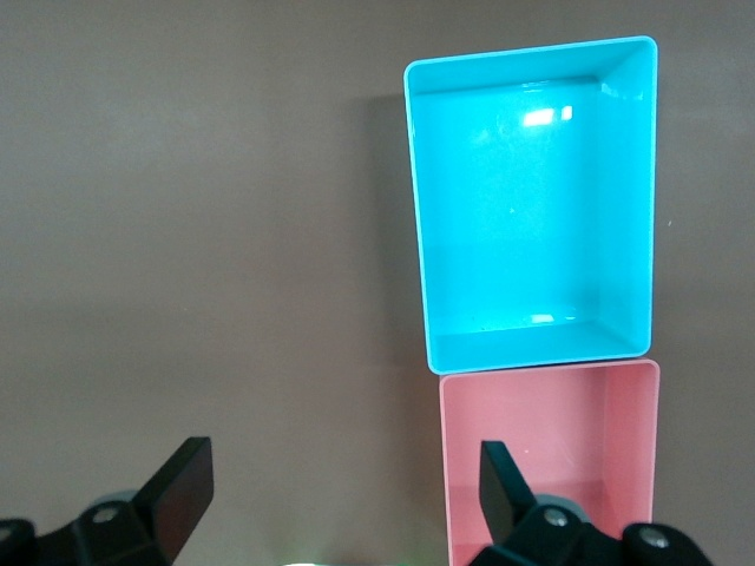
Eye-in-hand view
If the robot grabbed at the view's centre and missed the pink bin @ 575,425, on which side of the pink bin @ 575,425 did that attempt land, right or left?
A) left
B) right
A
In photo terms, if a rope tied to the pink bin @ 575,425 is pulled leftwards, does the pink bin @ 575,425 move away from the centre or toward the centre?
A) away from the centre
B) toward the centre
B
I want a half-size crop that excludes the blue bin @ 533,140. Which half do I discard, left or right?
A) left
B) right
B
